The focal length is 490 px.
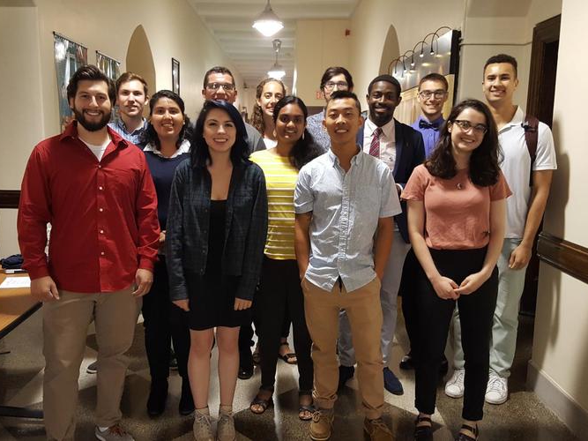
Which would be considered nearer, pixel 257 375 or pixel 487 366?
pixel 487 366

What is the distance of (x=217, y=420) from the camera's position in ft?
7.81

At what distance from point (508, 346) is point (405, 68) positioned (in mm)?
3507

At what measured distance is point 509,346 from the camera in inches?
110

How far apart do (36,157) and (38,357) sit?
1.82m

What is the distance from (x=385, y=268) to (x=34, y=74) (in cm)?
307

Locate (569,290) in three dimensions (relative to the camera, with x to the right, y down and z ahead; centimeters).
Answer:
(141, 36, 256)

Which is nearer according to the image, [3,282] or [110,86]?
[110,86]

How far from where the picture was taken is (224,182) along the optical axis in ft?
7.12

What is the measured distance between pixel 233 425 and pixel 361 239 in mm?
1069

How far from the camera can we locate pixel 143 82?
287 centimetres

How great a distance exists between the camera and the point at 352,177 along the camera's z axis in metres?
2.11

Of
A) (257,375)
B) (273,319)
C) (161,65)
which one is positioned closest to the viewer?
(273,319)

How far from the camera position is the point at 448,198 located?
217cm

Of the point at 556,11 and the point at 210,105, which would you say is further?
the point at 556,11

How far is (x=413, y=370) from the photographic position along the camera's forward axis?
3144 millimetres

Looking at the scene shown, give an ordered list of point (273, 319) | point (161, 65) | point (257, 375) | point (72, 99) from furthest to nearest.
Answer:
point (161, 65) > point (257, 375) > point (273, 319) > point (72, 99)

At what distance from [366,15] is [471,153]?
6.26 meters

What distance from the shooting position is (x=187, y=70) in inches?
336

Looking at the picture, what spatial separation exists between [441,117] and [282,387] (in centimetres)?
191

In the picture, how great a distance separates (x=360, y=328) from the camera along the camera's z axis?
2.16 meters

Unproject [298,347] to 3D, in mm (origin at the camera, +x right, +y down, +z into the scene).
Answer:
(21, 646, 2467)

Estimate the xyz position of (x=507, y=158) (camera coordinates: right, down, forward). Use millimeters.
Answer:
(1143, -334, 2666)
